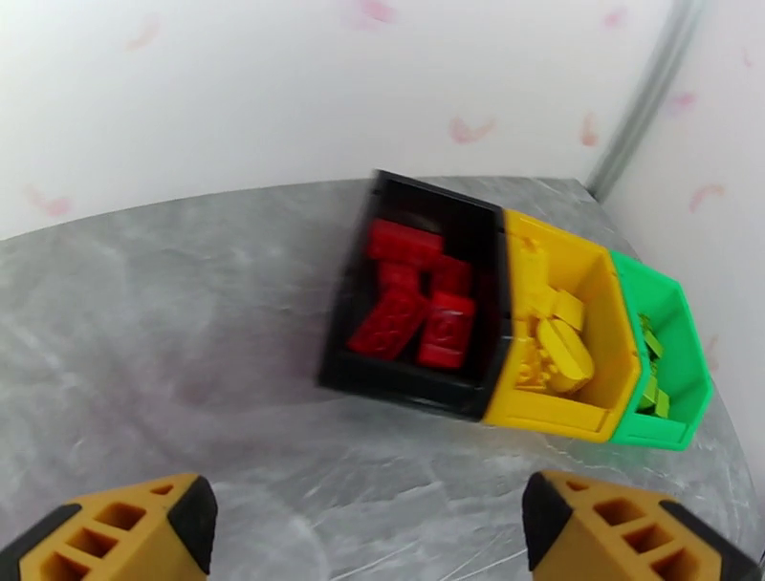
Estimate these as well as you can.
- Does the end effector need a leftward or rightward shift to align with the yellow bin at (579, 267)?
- Right
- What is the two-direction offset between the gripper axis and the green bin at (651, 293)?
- 30.7 cm right, 7.5 cm down
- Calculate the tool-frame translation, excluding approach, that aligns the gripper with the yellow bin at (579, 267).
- 20.4 cm right, 5.1 cm down
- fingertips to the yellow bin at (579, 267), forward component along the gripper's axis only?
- 27.2 cm
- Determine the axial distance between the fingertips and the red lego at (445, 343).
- 19.0 cm
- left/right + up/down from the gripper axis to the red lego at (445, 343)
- 5.3 cm right, 8.1 cm down
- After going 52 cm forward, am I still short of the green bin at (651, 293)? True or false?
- False
